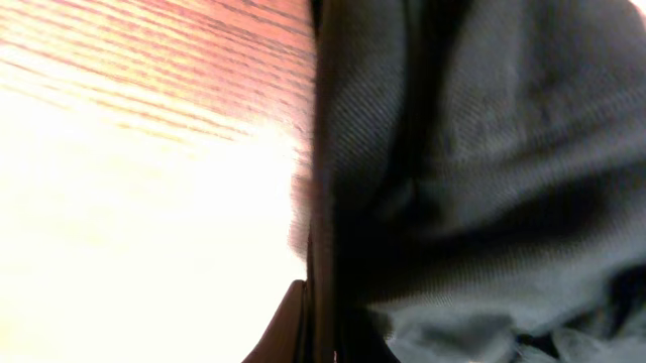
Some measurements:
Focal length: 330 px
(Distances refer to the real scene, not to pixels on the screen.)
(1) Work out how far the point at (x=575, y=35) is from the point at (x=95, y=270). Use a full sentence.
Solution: The point at (x=575, y=35) and the point at (x=95, y=270) are 11.5 inches apart.
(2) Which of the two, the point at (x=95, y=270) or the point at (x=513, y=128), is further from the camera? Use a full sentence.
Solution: Measured from the camera, the farther of the point at (x=95, y=270) and the point at (x=513, y=128) is the point at (x=95, y=270).
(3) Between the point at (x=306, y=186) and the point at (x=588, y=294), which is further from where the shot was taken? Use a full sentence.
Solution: Looking at the point at (x=588, y=294) and the point at (x=306, y=186), the one further back is the point at (x=588, y=294).
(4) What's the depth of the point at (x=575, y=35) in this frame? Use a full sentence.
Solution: Measured from the camera, the point at (x=575, y=35) is 4.9 inches away.
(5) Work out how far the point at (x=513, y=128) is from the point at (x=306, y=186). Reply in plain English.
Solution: Straight-line distance, the point at (x=513, y=128) to the point at (x=306, y=186): 4.0 inches.
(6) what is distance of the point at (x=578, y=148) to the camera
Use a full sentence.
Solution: From where the picture was taken, the point at (x=578, y=148) is about 5.9 inches away.
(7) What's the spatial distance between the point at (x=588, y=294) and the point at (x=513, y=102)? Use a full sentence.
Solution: A string stretched from the point at (x=588, y=294) to the point at (x=513, y=102) would measure 5.6 inches.
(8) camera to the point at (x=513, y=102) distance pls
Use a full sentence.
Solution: The point at (x=513, y=102) appears at a camera distance of 5.5 inches.
